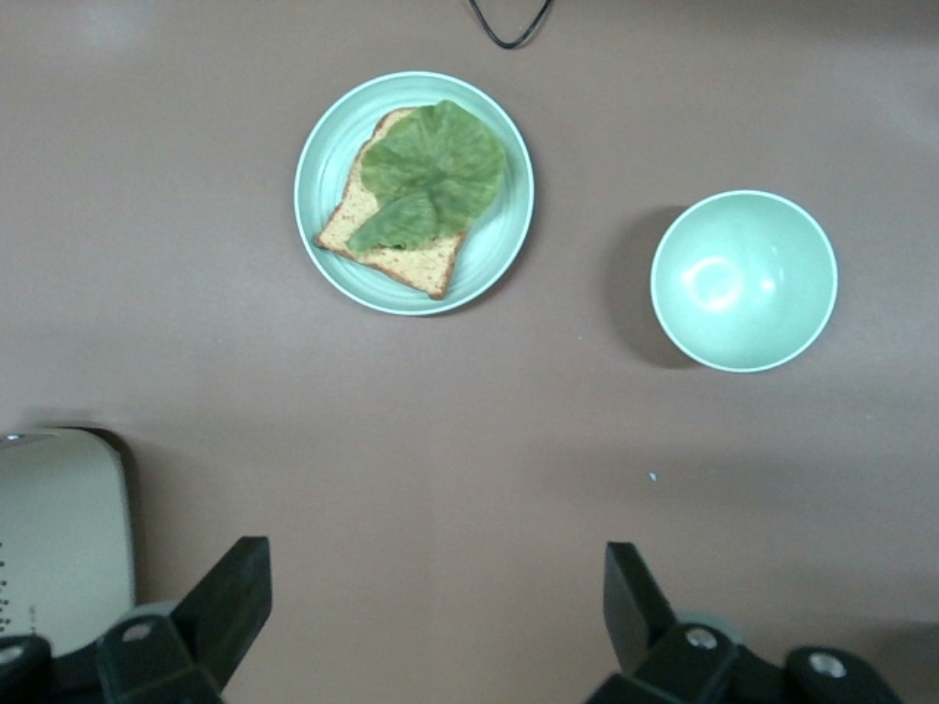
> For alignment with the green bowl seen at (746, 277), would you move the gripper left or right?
Right
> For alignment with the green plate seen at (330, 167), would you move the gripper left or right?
Left
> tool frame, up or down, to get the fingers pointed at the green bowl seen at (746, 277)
Up
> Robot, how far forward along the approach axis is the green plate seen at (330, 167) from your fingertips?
33.8 cm
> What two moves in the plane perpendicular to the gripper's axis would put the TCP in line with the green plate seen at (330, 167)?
11.3 cm left, then 19.6 cm up
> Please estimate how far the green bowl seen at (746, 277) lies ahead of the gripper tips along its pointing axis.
30.5 cm
